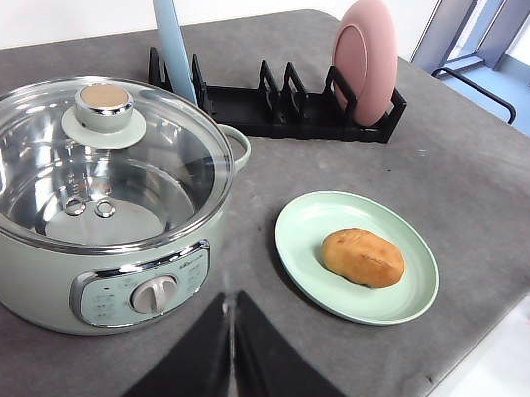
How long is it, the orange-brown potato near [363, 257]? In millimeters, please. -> 94 mm
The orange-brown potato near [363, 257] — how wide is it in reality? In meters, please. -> 0.063 m
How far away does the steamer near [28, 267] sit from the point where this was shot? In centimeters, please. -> 34.8 cm
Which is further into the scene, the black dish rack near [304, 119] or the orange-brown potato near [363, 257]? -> the black dish rack
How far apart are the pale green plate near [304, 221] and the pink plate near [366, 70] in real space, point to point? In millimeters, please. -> 252 mm
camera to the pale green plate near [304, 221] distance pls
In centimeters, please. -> 59.8 cm
